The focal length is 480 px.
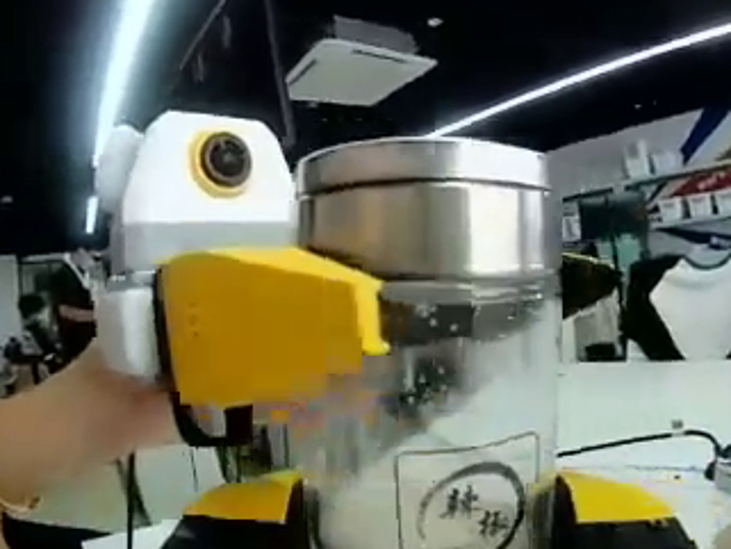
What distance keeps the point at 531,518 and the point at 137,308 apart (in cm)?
9.3

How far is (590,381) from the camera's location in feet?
3.20

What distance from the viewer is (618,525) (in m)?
0.07

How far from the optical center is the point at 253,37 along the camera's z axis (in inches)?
27.00

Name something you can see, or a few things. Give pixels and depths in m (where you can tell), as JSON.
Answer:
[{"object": "cable", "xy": [675, 433]}, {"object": "seasoning bottle", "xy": [440, 470], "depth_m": 0.077}]

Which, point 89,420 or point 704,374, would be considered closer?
point 89,420

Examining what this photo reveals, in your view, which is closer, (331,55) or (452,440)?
(452,440)

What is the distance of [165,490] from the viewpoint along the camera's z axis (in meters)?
1.83

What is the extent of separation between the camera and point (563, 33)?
321.0 centimetres

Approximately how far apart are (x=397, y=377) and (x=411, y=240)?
0.02 metres

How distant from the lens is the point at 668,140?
4443 mm

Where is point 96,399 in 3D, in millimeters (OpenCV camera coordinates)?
(-124, 57, 190)

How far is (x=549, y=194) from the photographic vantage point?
8.8 cm

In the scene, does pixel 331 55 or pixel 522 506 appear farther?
pixel 331 55

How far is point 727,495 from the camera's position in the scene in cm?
24.5

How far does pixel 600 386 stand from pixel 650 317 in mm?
326

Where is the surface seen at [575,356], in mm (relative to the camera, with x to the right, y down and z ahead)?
(1671, 675, 3568)

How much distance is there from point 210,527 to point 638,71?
17.355ft
